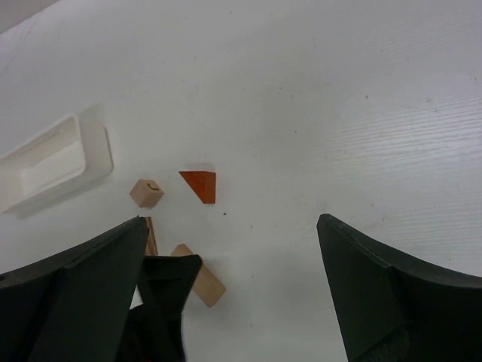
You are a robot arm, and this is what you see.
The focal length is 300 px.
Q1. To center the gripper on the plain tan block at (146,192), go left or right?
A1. Left, judging by the image.

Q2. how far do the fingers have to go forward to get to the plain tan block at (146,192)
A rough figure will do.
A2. 18 centimetres.

